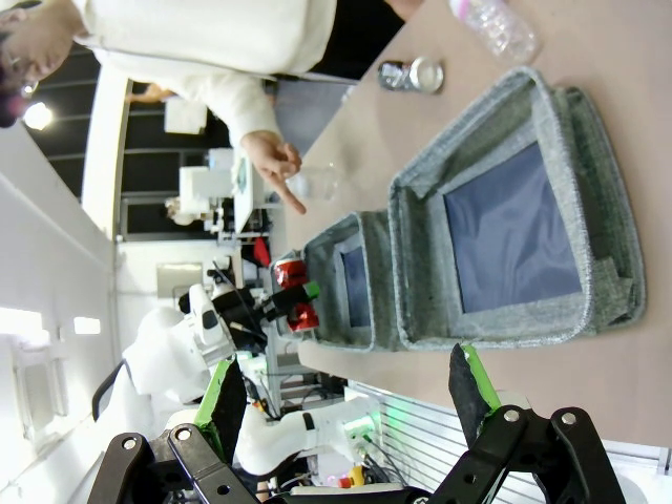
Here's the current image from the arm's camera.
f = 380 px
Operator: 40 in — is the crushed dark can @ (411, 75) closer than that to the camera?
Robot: yes
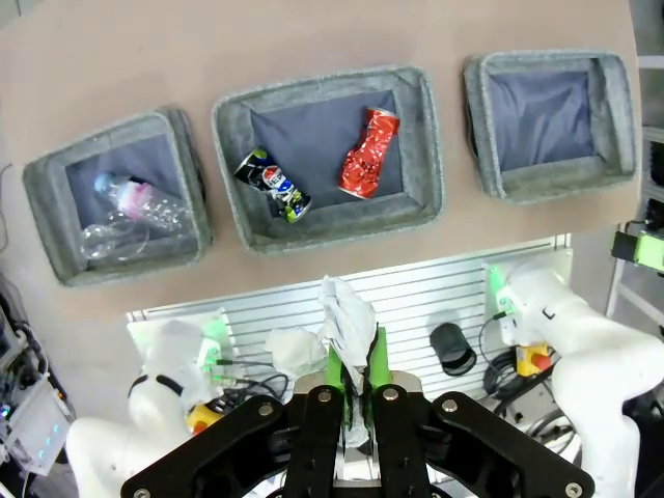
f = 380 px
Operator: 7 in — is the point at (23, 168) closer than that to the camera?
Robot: no
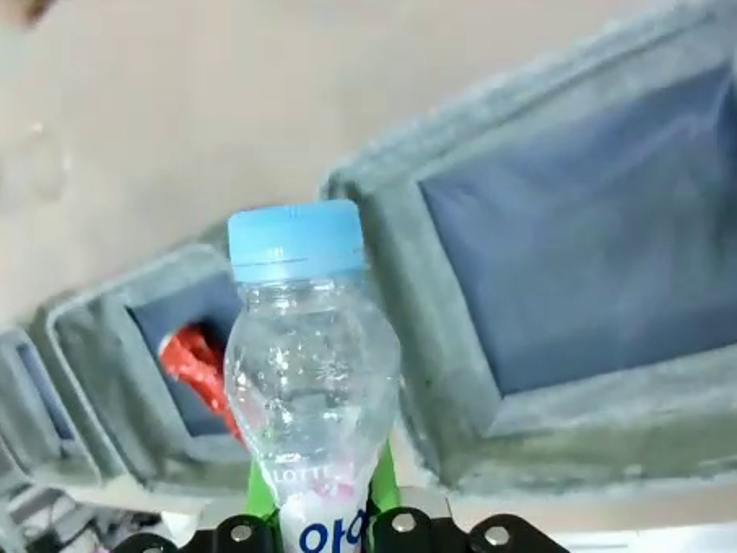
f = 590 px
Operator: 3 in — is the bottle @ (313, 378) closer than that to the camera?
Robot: no
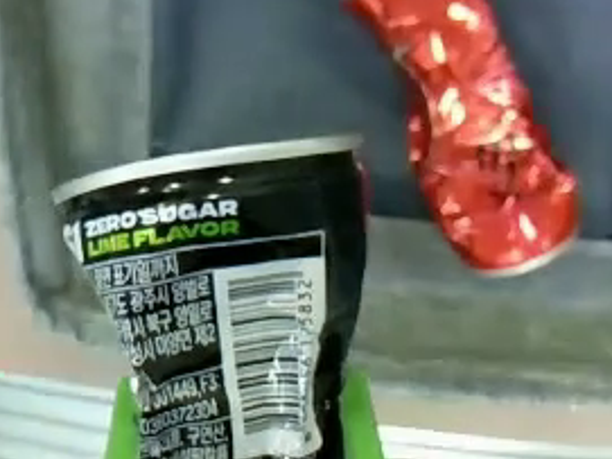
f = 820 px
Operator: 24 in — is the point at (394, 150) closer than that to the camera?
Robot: yes
